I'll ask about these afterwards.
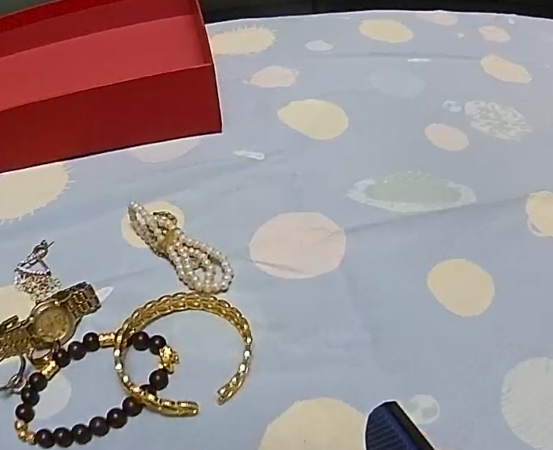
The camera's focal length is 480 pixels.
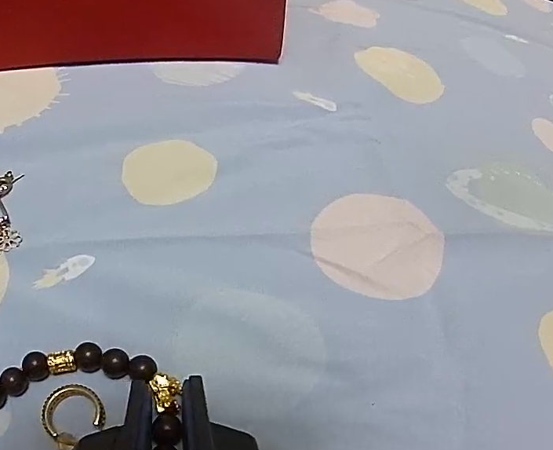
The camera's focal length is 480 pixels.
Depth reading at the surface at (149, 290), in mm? 142
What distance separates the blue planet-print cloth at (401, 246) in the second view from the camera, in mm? 163
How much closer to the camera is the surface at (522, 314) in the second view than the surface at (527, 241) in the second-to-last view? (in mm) 89
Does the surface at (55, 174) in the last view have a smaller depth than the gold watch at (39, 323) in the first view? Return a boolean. true
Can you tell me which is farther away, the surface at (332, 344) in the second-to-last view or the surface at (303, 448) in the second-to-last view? surface at (332, 344) in the second-to-last view
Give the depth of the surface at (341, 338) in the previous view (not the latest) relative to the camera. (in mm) 203
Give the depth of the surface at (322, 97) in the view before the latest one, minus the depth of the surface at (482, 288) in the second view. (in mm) 184
